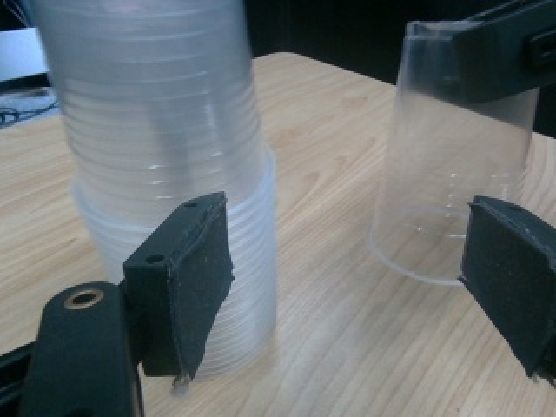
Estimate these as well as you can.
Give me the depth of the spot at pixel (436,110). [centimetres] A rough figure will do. Approximately 13 centimetres.
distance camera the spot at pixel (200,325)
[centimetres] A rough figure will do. Approximately 8 centimetres.
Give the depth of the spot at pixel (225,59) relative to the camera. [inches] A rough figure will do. Approximately 4 inches.
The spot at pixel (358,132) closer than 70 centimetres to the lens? Yes.
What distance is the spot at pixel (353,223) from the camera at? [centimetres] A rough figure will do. Approximately 26 centimetres.
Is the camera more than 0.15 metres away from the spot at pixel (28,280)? Yes.
